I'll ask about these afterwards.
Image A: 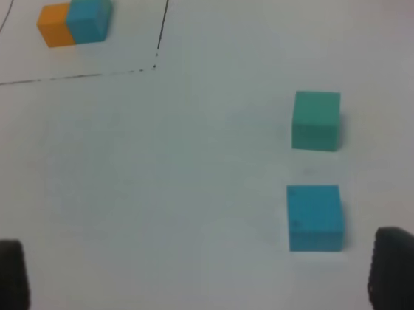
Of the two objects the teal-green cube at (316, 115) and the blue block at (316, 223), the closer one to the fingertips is the blue block.
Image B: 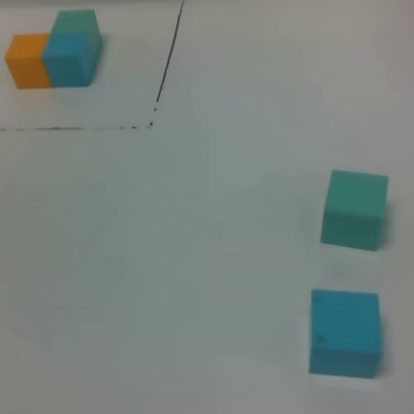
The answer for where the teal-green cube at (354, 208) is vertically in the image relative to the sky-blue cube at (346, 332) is up.
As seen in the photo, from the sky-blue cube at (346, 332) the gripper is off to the left.
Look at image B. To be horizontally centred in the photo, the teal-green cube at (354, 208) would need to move left.
